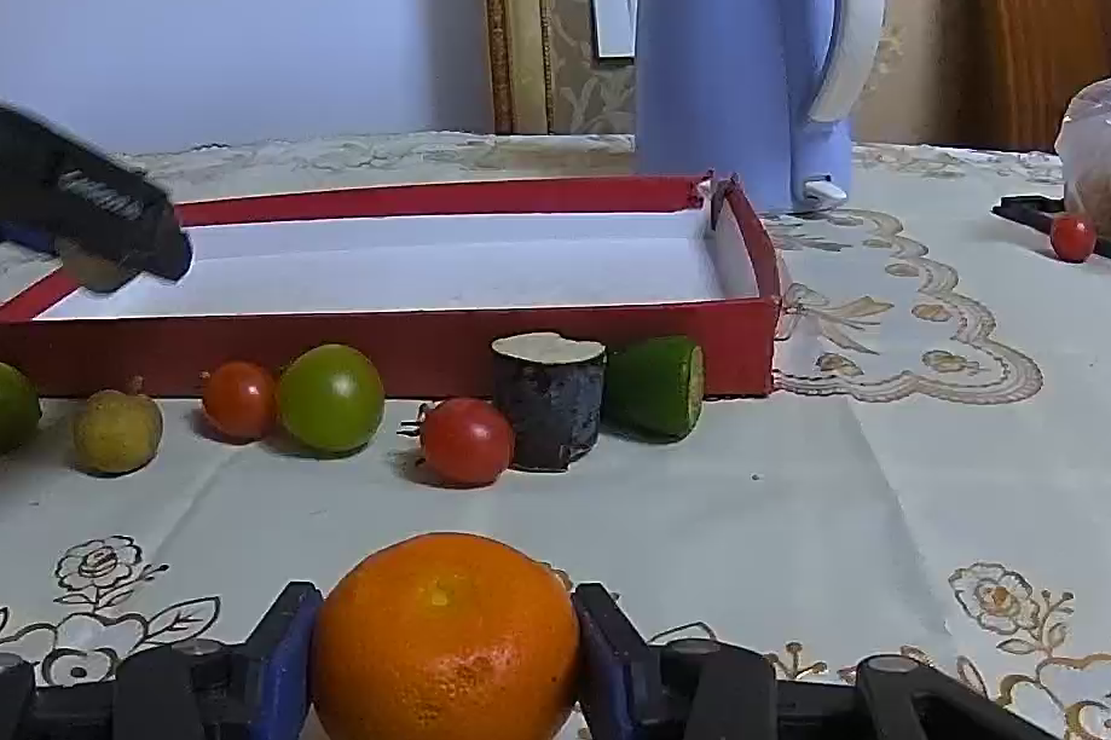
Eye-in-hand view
**Question:** Reading the objects left to right like words in a sentence, does the orange at (444, 642) come after or before the blue kettle at (759, 10)?
A: before
B: after
**Answer:** A

**Question:** If the green fruit at (330, 392) were stacked directly on top of the blue kettle at (759, 10), which way would the green fruit at (330, 392) have to shift sideways in the image: right or left?
A: left
B: right
**Answer:** B

**Question:** If someone accidentally deleted half the image and the green fruit at (330, 392) survived, which half went, left or right?
A: right
B: left
**Answer:** A

